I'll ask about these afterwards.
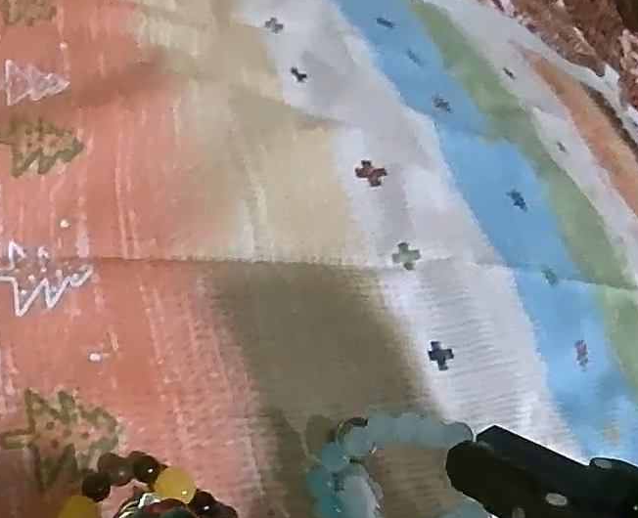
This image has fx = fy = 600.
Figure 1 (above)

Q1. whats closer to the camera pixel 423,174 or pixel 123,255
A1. Pixel 123,255.

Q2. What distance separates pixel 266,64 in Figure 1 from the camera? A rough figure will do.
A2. 402 millimetres.

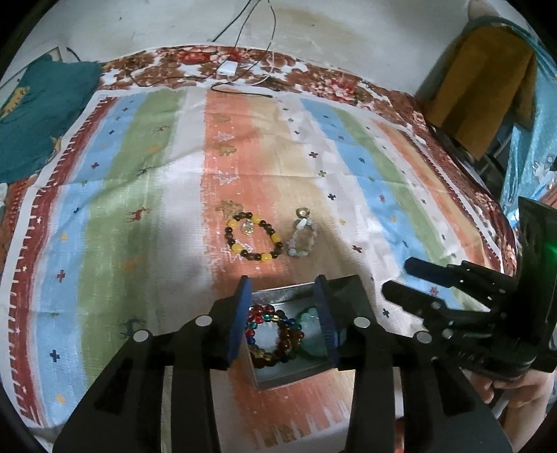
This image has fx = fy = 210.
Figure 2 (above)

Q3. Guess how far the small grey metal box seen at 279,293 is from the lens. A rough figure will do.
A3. 210 millimetres.

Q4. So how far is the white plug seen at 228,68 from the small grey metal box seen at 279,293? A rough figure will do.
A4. 817 millimetres.

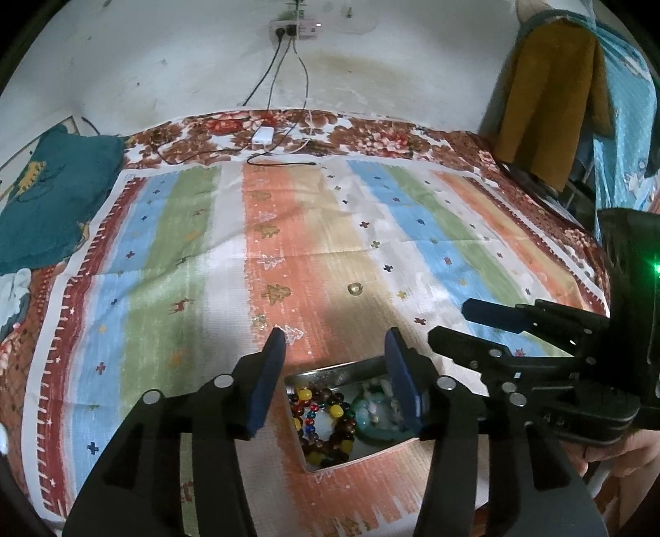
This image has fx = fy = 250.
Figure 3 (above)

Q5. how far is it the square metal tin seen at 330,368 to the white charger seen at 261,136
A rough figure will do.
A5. 816 millimetres.

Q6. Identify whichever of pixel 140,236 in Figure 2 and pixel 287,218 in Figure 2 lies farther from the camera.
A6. Pixel 287,218 in Figure 2.

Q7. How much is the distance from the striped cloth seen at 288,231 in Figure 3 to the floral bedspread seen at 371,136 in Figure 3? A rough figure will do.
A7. 665 millimetres.

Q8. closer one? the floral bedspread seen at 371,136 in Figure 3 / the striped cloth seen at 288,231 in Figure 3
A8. The striped cloth.

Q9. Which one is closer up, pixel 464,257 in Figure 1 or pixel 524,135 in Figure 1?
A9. Pixel 464,257 in Figure 1.

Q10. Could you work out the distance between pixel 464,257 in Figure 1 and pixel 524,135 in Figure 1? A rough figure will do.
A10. 254 millimetres.

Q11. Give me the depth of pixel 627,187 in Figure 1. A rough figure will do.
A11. 668 millimetres.

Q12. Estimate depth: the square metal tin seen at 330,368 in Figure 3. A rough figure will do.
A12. 221 millimetres.

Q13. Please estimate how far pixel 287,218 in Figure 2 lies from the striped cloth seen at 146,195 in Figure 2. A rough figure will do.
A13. 226 millimetres.

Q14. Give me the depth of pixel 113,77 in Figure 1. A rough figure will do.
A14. 310 millimetres.

